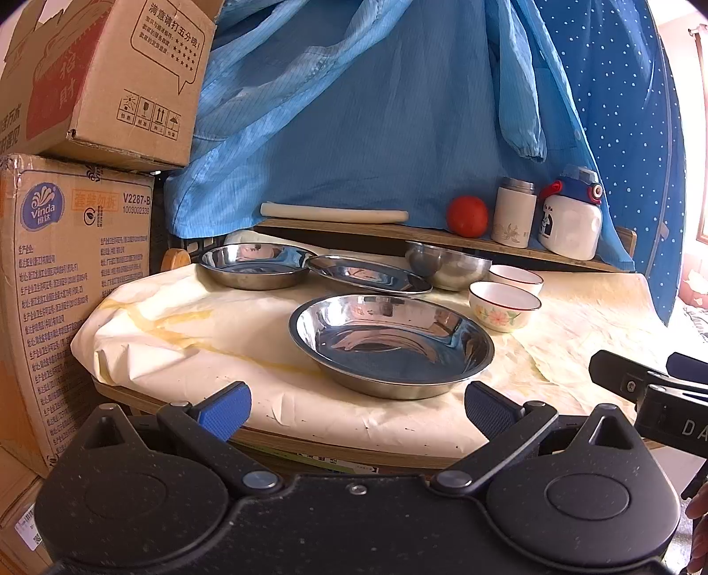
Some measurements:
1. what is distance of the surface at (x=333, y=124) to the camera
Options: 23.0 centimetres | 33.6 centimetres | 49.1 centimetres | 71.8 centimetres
49.1 centimetres
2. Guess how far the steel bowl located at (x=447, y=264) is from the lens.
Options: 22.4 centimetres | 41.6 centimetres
41.6 centimetres
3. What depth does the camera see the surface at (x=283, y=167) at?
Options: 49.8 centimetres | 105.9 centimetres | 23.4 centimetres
49.8 centimetres
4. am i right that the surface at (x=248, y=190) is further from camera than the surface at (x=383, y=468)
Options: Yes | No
Yes
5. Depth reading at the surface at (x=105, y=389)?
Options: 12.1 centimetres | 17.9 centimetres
17.9 centimetres
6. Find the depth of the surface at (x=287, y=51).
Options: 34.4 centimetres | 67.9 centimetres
34.4 centimetres
